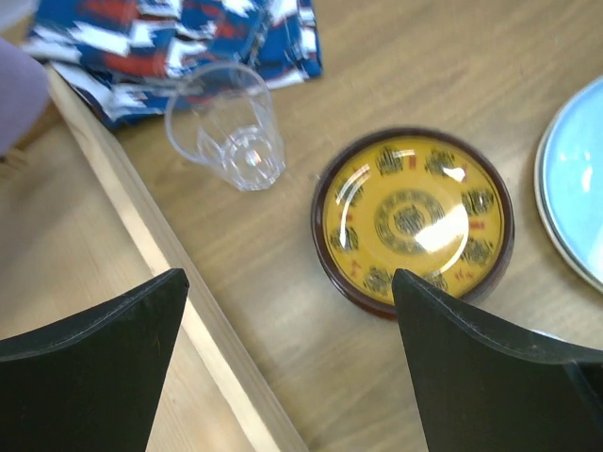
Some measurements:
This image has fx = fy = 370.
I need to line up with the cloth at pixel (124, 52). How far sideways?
left: 17.0 cm
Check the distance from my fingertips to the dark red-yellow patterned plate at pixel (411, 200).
about 18.5 cm
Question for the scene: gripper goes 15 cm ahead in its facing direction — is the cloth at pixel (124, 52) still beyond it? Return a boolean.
true
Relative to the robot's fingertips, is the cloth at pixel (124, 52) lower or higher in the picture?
higher
